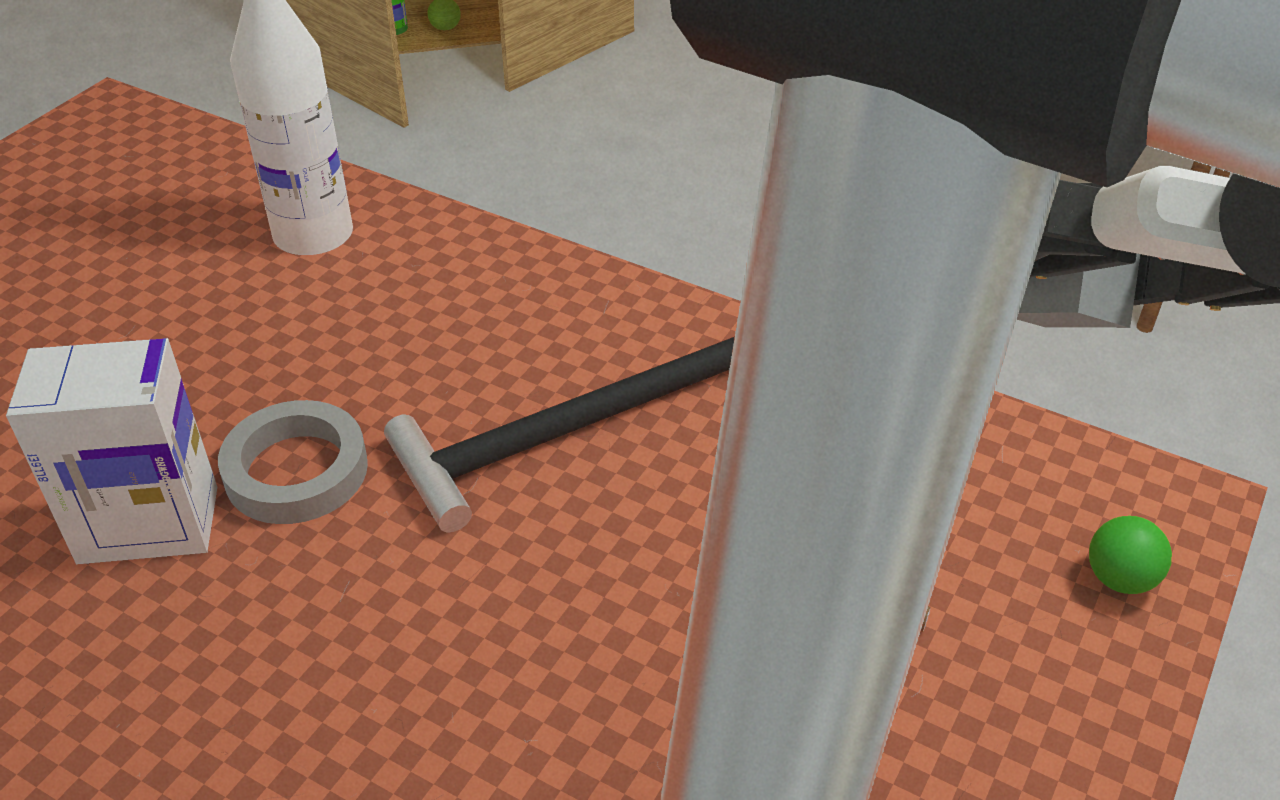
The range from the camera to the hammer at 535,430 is 40 inches.
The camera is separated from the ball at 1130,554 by 35 inches.
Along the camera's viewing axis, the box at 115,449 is 35 inches out.
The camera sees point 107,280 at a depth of 47 inches.
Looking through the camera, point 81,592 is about 37 inches away.
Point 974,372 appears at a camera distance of 13 inches.
